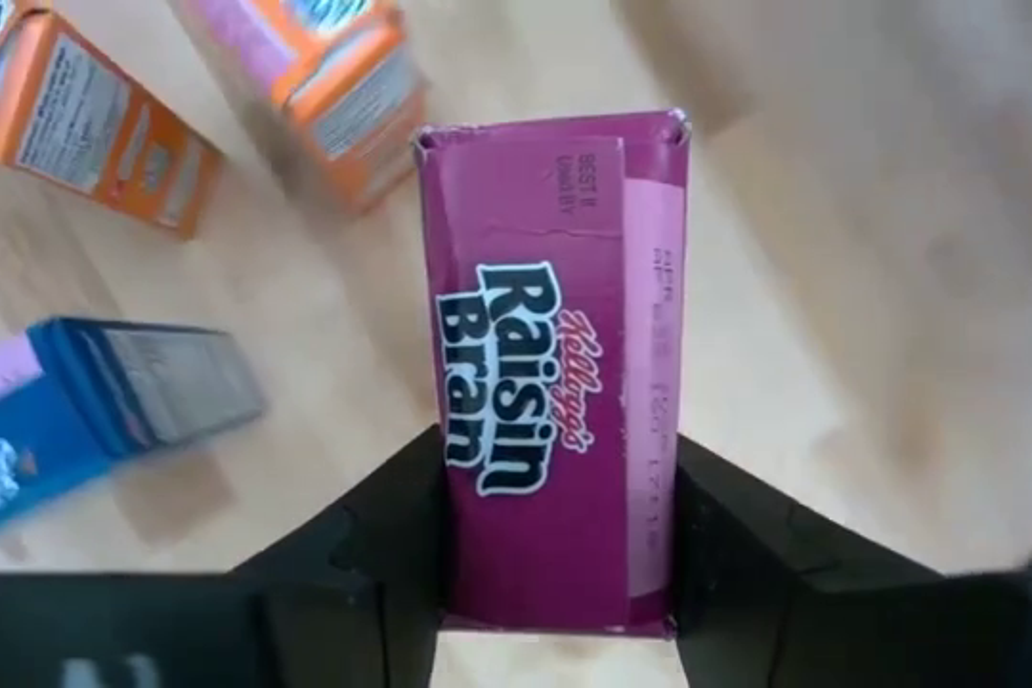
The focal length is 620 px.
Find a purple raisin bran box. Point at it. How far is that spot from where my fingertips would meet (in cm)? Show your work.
Where the fingertips would meet: at (545, 452), depth ≈ 10.9 cm
Purple raisin bran box: at (557, 192), depth ≈ 7.8 cm
Ahead = object depth - fingertip depth = 7.8 - 10.9 = -3.1 cm
Right of the fingertips ≈ -0.1 cm
Down from the fingertips ≈ -3.8 cm
Total distance = √(ahead² + right² + down²) = √((-3.1)² + (-0.1)² + (-3.8)²) = 4.9 cm
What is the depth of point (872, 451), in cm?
29.6
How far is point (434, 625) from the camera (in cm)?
8.5
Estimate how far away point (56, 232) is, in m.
0.271
